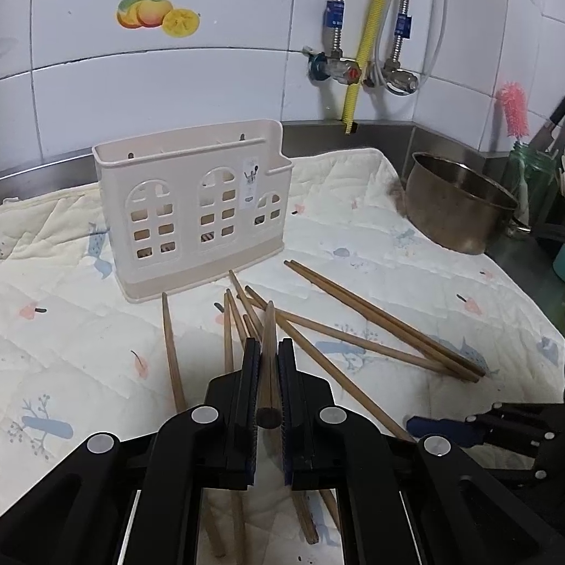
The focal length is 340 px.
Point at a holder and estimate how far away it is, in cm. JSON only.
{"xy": [189, 215], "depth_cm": 28.9}
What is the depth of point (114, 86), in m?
0.317
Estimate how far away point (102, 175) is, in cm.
23.1
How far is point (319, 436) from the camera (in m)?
0.074
